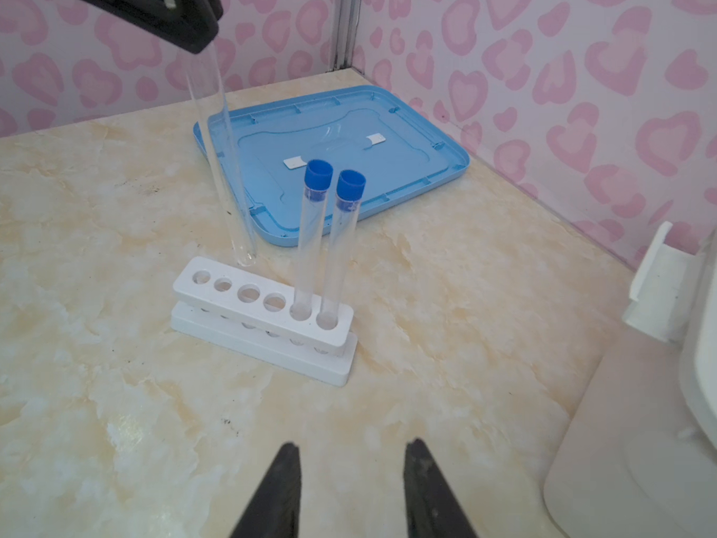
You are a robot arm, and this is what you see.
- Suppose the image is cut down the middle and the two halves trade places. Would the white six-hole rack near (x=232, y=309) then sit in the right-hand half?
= yes
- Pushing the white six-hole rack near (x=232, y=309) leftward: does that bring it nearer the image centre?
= no
